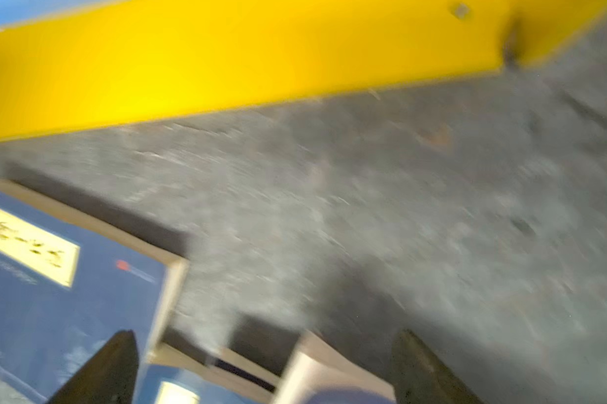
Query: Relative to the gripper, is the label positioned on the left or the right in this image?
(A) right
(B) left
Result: B
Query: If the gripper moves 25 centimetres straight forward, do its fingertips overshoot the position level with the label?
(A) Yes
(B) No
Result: A
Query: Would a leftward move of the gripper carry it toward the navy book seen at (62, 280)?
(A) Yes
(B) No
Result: A
